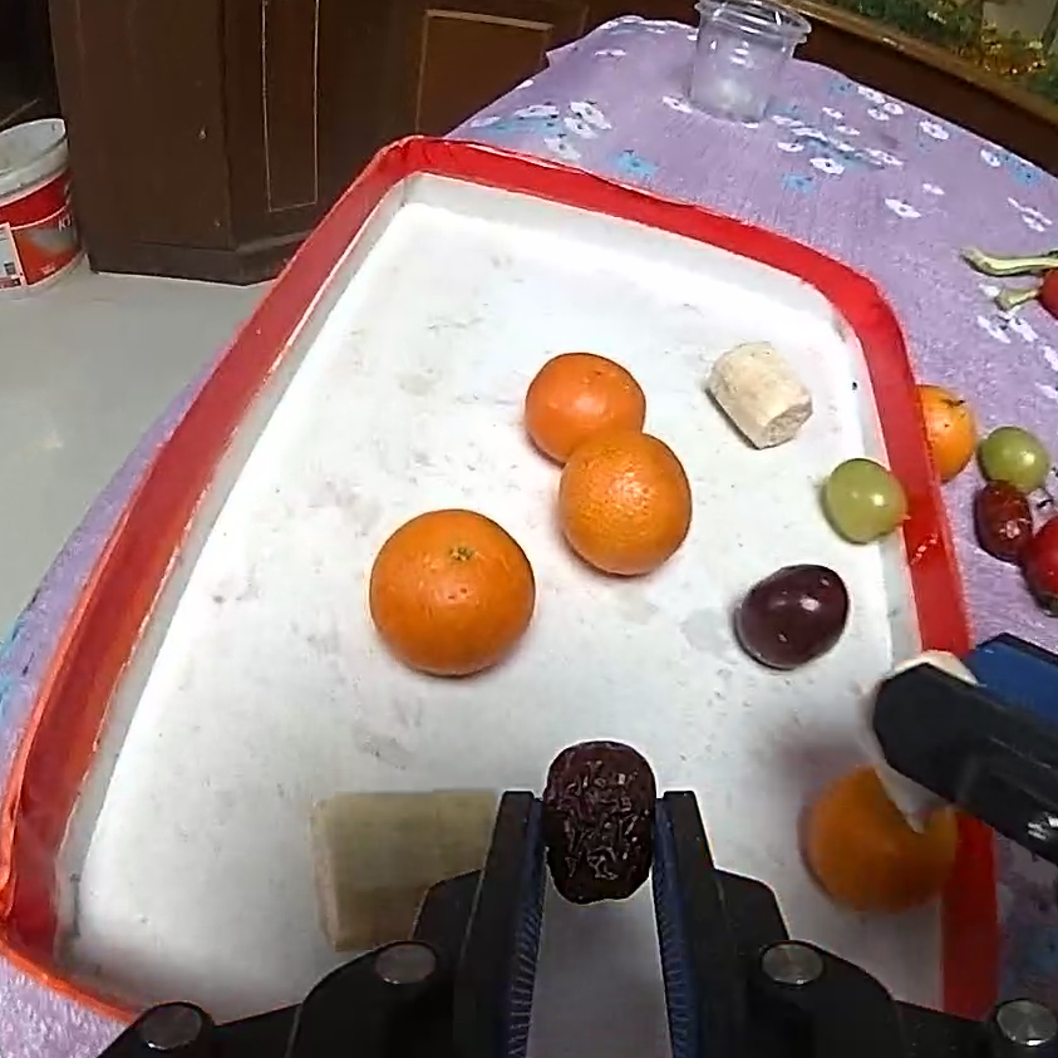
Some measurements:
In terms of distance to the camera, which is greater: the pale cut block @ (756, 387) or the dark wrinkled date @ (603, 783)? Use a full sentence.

Between the pale cut block @ (756, 387) and the dark wrinkled date @ (603, 783), the greater distance from the camera belongs to the pale cut block.

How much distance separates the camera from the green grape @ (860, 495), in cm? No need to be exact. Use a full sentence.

From the viewpoint of this photo, the green grape @ (860, 495) is 23 centimetres away.

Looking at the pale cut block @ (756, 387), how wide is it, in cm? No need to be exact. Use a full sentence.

The pale cut block @ (756, 387) is approximately 3 centimetres in width.

